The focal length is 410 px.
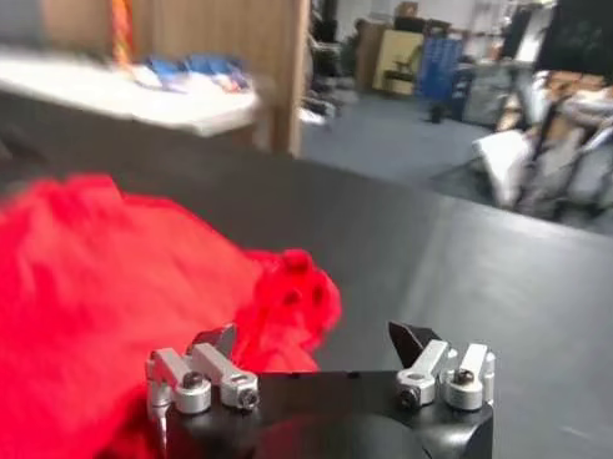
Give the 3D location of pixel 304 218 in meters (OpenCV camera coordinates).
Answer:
(-0.003, -0.013, 0.497)

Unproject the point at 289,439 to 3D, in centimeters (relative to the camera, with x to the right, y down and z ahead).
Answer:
(-0.5, 6.4, 12.4)

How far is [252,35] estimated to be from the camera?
1.434 meters

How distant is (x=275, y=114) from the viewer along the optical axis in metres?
1.186

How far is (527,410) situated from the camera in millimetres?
248

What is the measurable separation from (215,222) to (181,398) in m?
0.349

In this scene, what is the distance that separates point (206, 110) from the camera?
3.295ft

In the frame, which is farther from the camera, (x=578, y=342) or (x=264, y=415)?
(x=578, y=342)

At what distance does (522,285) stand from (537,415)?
15.5 centimetres

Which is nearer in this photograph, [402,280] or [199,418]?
[199,418]

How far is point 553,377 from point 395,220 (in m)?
0.256

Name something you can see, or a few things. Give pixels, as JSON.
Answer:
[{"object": "red T-shirt", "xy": [55, 293]}]

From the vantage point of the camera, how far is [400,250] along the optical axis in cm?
43.0

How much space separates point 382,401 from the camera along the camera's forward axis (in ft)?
0.483

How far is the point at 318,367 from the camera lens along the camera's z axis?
10.87 inches

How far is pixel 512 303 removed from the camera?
1.148 ft

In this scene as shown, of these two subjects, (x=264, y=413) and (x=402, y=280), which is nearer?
(x=264, y=413)

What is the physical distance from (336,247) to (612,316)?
9.59 inches
